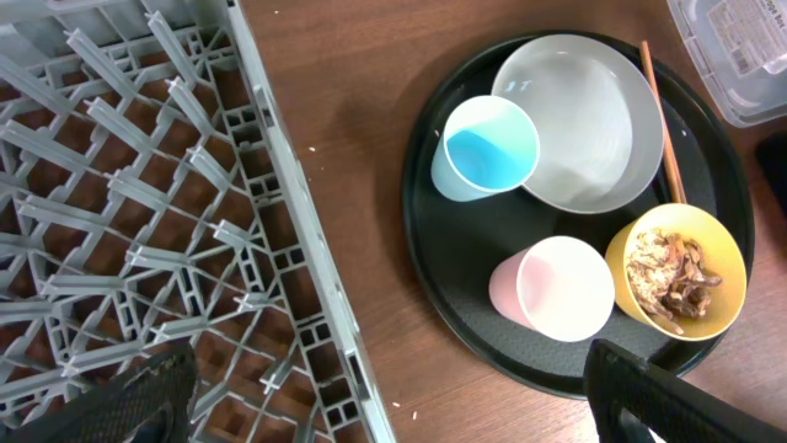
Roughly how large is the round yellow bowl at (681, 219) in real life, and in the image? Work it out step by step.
Real size ≈ 12.3 cm
Edge pixels: (615, 237), (743, 302)
Size in pixels = √((743 - 615)² + (302 - 237)²) = 144 px
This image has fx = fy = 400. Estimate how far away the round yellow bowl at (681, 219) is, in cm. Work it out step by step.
Depth = focal length × real size / size in pixels = 400 × 12.3 / 144 = 34.2 cm
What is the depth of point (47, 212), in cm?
26.6
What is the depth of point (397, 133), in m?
0.39
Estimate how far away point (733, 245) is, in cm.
36.2
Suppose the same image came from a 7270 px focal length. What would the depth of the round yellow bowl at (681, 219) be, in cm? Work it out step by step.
Depth = focal length × real size / size in pixels = 7270 × 12.3 / 144 = 621.0 cm
